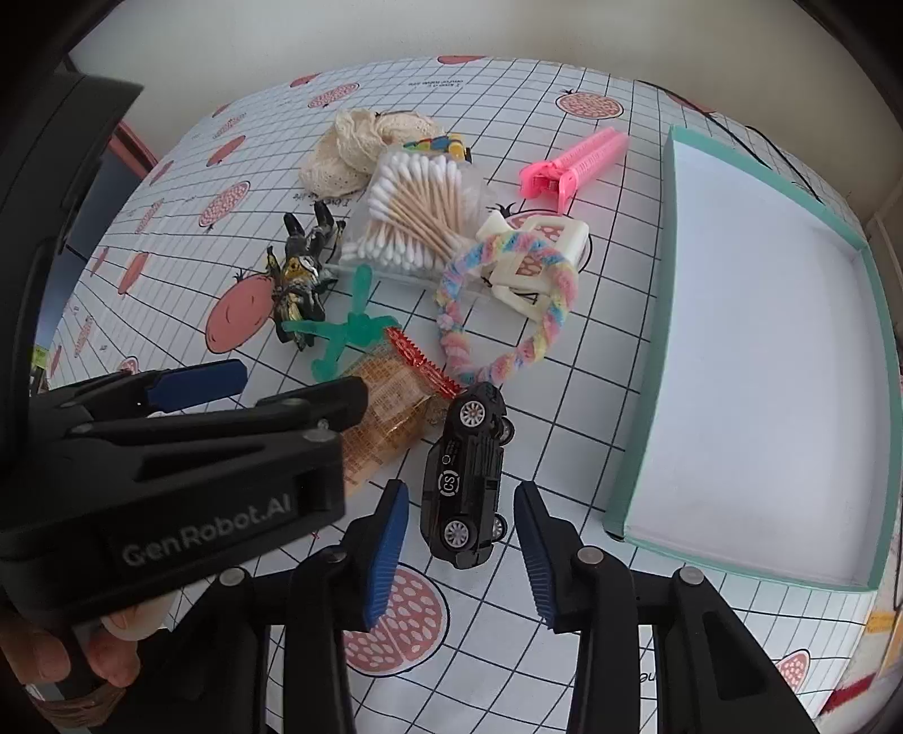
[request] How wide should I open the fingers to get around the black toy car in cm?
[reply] 3.0cm
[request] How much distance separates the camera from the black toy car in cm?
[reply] 12.4cm
